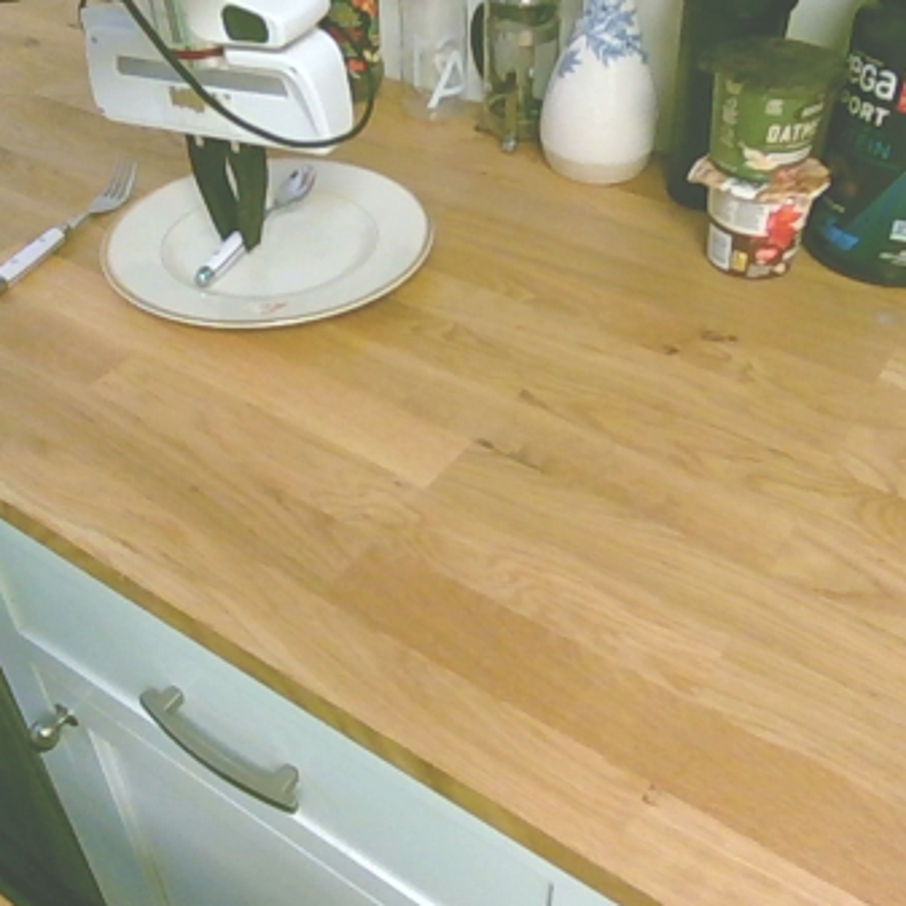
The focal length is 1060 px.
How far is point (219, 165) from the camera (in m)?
0.780
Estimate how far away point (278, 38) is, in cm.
66.2
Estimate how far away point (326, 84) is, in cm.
69.8
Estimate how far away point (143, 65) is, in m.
0.741
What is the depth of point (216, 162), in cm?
77.6
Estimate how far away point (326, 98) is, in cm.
70.0
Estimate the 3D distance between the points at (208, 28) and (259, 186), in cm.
14.4
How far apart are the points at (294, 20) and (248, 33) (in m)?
0.030
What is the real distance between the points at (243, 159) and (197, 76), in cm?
6.6
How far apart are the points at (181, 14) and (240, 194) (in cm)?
14.9
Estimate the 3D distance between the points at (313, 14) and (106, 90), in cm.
18.3
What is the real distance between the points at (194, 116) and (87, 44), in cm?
9.1
